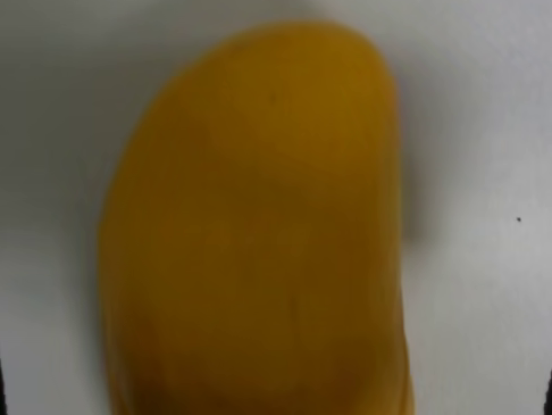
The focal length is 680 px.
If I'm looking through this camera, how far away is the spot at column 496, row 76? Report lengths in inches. 5.7 inches
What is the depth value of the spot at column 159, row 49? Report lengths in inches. 5.6 inches
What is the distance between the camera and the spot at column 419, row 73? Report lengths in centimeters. 14.4 centimeters
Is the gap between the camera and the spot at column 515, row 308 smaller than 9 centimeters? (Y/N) N
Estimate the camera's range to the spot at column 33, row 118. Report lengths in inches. 5.7 inches
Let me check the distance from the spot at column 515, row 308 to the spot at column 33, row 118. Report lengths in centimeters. 11.5 centimeters
